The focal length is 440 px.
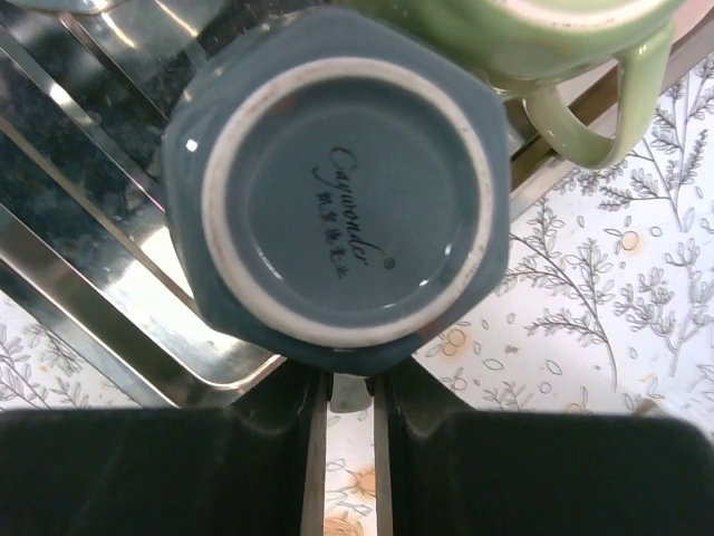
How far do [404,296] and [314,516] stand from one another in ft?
0.137

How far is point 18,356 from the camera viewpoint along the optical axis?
0.592ft

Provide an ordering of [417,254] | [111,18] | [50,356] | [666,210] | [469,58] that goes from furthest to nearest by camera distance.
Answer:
[666,210]
[50,356]
[111,18]
[469,58]
[417,254]

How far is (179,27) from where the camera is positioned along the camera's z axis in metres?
0.159

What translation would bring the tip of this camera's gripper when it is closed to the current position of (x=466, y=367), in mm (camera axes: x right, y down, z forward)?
(54, 26, 60)

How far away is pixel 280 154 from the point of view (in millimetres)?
68

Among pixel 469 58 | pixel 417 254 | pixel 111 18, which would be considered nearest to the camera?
pixel 417 254

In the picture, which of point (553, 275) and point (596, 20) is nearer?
point (596, 20)

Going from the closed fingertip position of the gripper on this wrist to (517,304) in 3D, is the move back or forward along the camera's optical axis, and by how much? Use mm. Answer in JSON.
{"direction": "forward", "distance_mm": 56}

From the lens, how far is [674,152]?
0.197 metres

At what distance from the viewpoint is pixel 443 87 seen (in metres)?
0.067

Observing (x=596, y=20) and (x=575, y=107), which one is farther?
(x=575, y=107)

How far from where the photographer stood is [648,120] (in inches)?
5.15

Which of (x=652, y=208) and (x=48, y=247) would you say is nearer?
(x=48, y=247)

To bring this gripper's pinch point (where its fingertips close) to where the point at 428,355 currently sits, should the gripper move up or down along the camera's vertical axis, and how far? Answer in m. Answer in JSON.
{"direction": "down", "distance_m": 0.020}

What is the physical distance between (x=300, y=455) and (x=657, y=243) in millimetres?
216

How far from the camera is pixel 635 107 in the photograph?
122mm

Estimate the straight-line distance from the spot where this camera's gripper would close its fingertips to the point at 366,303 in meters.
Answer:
0.076

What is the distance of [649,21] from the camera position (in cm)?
9.5

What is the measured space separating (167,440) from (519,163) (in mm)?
183

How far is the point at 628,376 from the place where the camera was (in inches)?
8.78

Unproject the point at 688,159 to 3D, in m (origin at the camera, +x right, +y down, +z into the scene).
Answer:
(0.152, -0.052, 0.199)

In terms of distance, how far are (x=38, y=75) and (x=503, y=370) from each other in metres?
0.228

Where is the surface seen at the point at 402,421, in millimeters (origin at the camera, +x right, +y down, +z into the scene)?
(7, 23, 67)

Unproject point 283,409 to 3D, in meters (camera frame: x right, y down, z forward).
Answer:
(-0.013, 0.024, 0.076)

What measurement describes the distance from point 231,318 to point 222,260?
11mm
